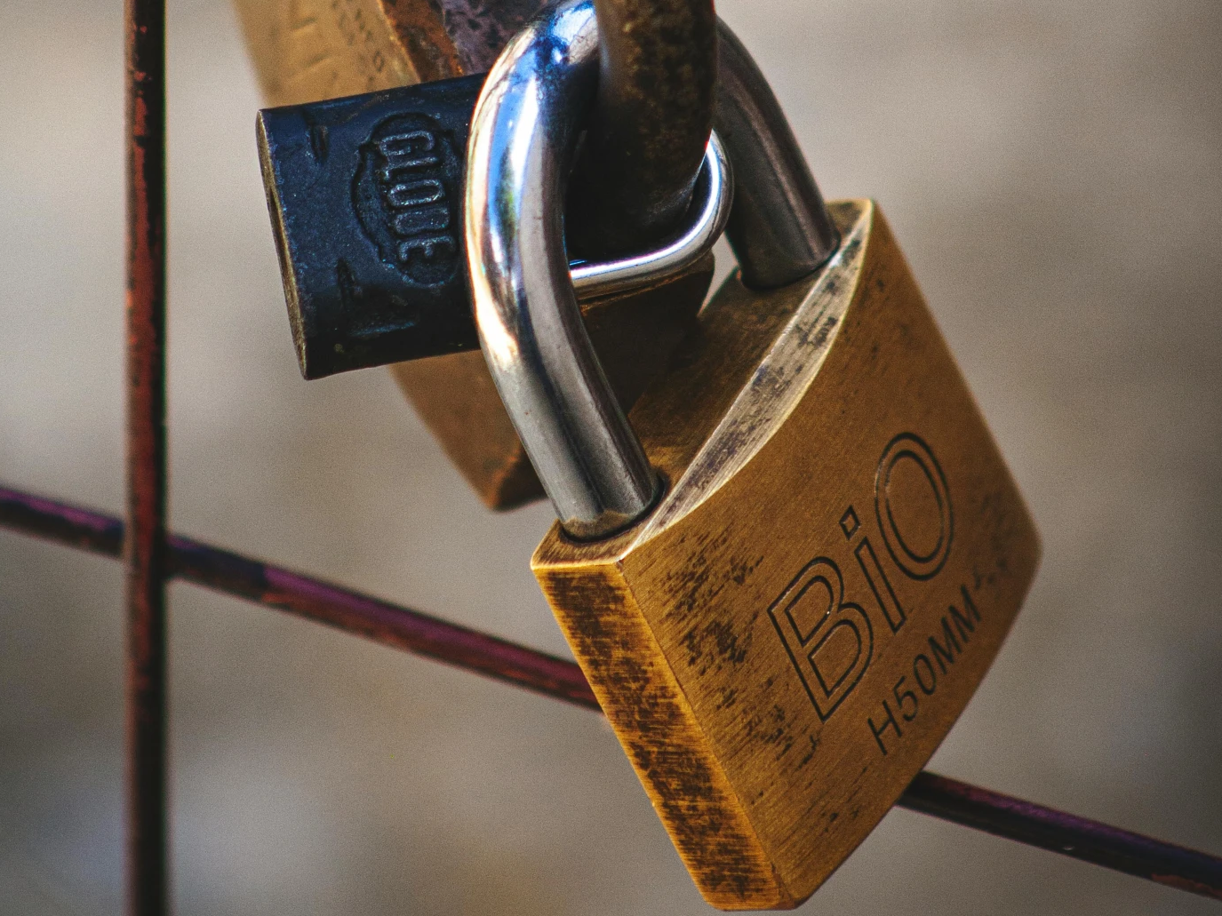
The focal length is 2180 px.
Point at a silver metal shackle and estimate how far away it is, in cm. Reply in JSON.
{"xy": [540, 274], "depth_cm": 18.9}
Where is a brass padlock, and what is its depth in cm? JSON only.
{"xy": [747, 501], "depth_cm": 20.0}
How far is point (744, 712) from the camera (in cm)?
19.6
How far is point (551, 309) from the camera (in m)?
0.190
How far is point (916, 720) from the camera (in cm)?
21.2
